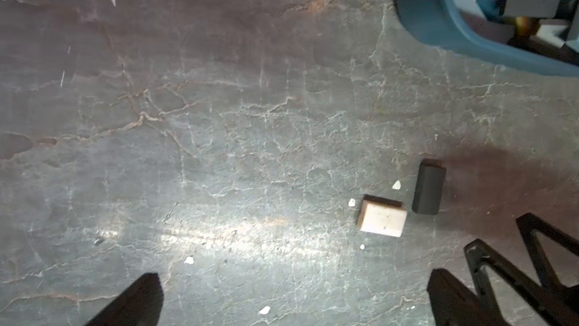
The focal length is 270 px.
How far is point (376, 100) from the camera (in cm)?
24.4
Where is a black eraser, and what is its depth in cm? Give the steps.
Location: (431, 176)
Edge pixels: (424, 214), (433, 162)
Apparent size = √((433 - 424)² + (214 - 162)²) = 53 px
Actual size ≈ 4.8 cm
Distance = focal length · actual size / apparent size = 270 · 4.8 / 53 = 24.5 cm
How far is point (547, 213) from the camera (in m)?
0.328
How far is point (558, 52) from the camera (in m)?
0.240
